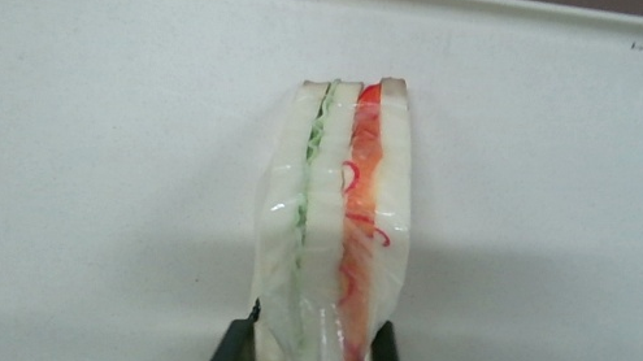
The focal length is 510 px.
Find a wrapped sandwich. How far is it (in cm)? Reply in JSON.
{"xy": [335, 217], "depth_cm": 15.0}
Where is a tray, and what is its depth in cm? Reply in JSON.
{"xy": [101, 100], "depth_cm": 21.6}
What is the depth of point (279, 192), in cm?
15.7
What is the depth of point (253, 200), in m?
0.222
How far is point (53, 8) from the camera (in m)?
0.213
